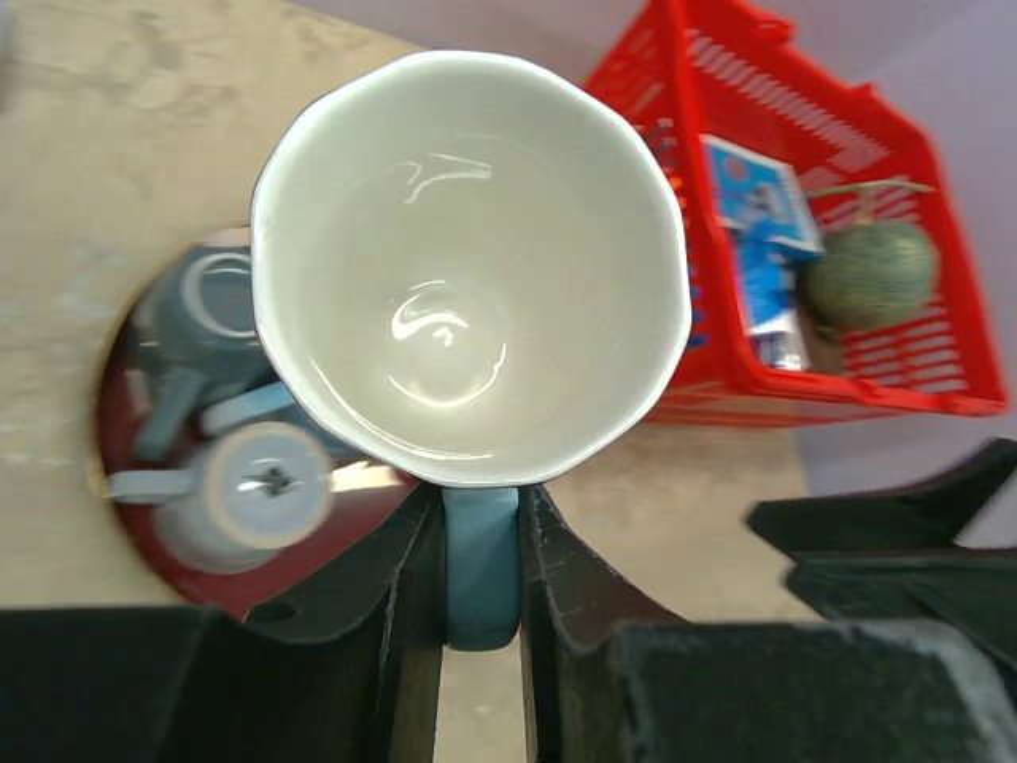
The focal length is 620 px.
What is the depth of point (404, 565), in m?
0.091
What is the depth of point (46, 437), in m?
0.350
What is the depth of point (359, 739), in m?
0.065
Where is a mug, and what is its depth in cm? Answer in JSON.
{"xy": [471, 278], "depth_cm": 14.7}
